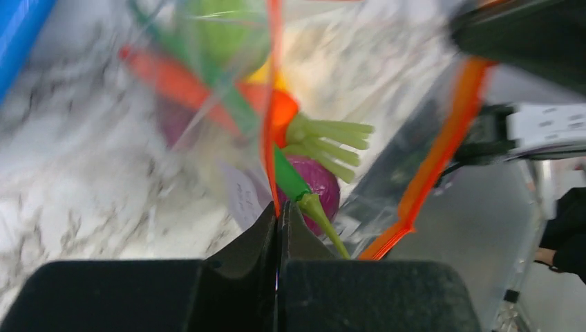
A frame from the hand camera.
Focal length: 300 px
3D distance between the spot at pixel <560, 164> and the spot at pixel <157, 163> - 109 cm
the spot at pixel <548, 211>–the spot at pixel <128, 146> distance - 107 cm
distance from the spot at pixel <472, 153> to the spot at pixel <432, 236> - 19 cm
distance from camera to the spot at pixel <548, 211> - 86 cm
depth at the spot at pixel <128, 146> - 28 cm
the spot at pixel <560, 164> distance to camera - 88 cm
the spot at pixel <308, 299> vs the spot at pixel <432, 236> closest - The spot at pixel <308, 299>
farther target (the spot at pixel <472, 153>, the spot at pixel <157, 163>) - The spot at pixel <472, 153>
